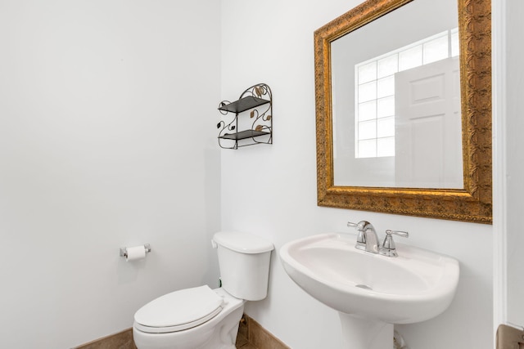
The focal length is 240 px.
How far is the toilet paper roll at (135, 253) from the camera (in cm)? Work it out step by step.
Endpoints: (126, 254), (146, 251)
Real span ≈ 12.5 cm
Apparent span = √((146 − 126)² + (254 − 251)²) = 20 px
Depth = focal length × real span ÷ apparent span = 240 × 12.5 ÷ 20 = 150.0 cm
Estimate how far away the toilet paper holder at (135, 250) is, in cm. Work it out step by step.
Endpoints: (119, 254), (151, 250)
Real span ≈ 19.9 cm
Apparent span = √((151 − 119)² + (254 − 250)²) = 32 px
Depth = focal length × real span ÷ apparent span = 240 × 19.9 ÷ 32 = 149.2 cm
